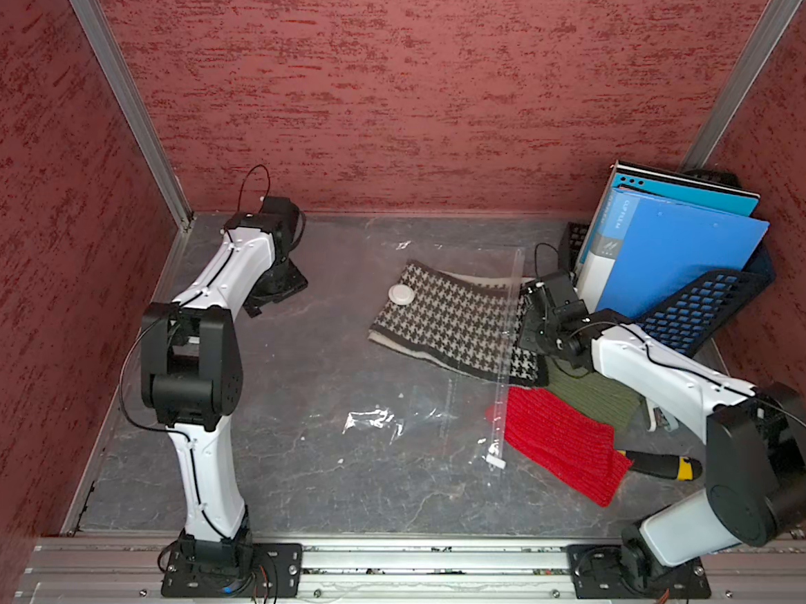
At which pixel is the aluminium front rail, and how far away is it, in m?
(338, 574), 0.763 m
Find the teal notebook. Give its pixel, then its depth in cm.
(651, 179), 87.9 cm
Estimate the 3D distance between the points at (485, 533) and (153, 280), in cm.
88.0
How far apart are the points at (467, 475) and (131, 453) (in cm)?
58.0
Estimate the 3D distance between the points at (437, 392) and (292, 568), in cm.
36.7
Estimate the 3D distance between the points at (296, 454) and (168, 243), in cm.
63.8
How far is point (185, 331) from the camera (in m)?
0.57
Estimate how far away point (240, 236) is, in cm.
68.0
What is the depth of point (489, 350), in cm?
96.3
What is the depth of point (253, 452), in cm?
87.2
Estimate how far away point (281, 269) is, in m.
0.81
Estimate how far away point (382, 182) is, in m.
1.18
